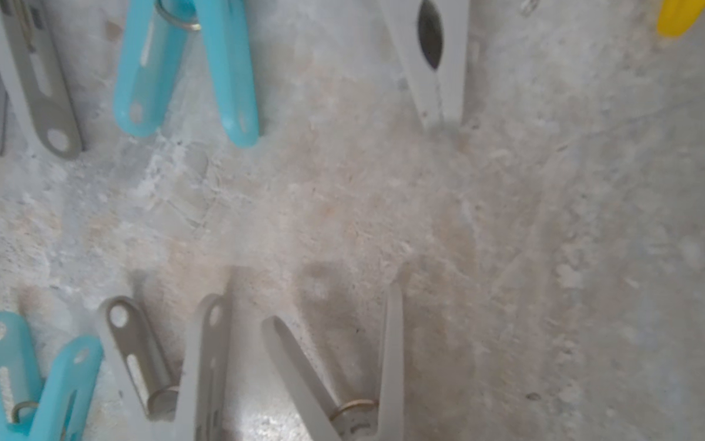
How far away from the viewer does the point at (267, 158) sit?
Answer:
About 97 millimeters.
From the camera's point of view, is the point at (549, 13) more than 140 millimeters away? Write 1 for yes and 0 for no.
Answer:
0
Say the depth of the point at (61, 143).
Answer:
About 105 millimeters.
